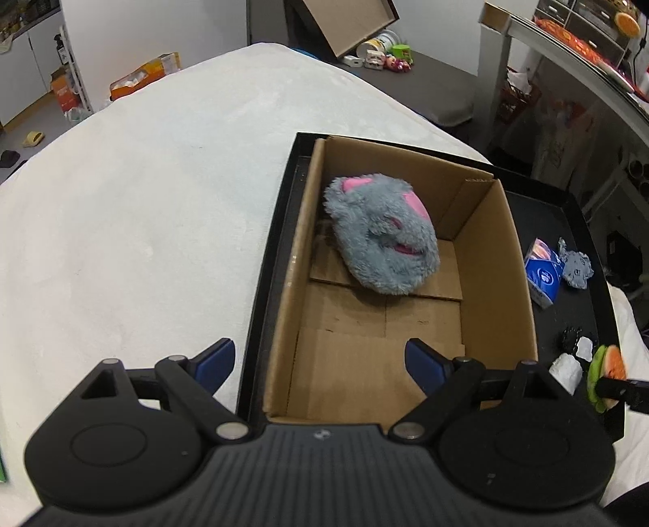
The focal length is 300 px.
the spot at pixel (421,39) → the spot at pixel (495,65) length (cm): 53.7
extra depth of the spot at pixel (495,65) over the spot at pixel (385,216) (cm): 12.9
nearest to cam (the spot at pixel (421,39)|the spot at pixel (390,277)): spot at pixel (390,277)
the spot at pixel (167,355) z distance from camera (cm): 21.8
Euclidean distance the spot at pixel (385,216) to the spot at pixel (285,121) (cm): 27.0
the spot at pixel (285,121)/the spot at pixel (336,365) farther from lens: spot at pixel (285,121)
